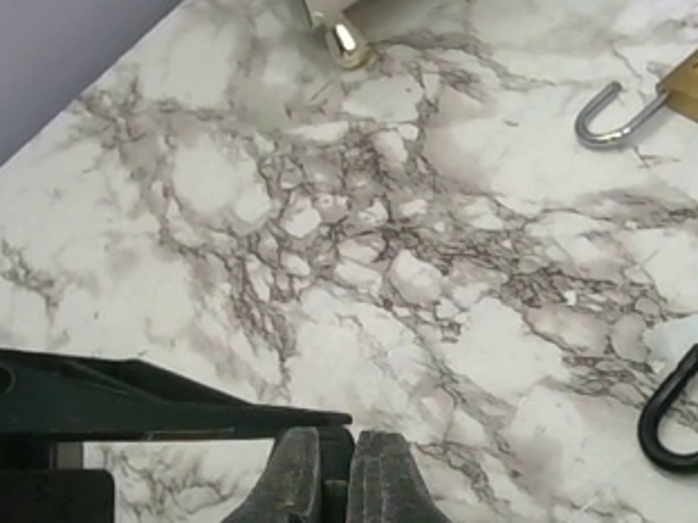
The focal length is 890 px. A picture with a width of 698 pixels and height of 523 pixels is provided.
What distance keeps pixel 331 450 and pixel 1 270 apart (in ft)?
1.747

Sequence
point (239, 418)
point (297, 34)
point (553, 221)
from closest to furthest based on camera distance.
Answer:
point (239, 418)
point (553, 221)
point (297, 34)

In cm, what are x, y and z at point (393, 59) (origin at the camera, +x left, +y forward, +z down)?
(-2.9, 57.2, -12.7)

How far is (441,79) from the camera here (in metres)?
0.540

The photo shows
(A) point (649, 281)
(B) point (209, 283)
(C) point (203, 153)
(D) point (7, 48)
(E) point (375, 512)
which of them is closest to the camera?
(E) point (375, 512)

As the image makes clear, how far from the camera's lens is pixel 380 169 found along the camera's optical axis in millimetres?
513

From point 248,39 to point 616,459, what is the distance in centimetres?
43.1

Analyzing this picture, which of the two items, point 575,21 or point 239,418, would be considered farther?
point 575,21

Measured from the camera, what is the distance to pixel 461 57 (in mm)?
545

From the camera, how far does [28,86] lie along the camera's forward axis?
2.364ft

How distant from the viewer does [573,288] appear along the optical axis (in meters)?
0.408

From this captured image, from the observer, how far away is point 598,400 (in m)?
0.367

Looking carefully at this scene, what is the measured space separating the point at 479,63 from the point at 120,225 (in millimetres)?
250

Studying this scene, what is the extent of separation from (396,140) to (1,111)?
36.1 centimetres

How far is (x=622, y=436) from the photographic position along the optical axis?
0.352m

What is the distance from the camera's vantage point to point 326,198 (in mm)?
517

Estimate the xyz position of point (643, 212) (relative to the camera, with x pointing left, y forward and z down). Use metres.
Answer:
(-0.140, 0.418, -0.023)

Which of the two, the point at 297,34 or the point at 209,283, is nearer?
the point at 209,283

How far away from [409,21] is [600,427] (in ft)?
1.076

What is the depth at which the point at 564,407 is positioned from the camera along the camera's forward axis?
14.62 inches

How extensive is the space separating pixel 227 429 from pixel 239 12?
54.2 cm

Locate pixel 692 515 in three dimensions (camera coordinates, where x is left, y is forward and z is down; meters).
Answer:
(-0.130, 0.322, 0.096)

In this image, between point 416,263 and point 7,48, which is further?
point 7,48
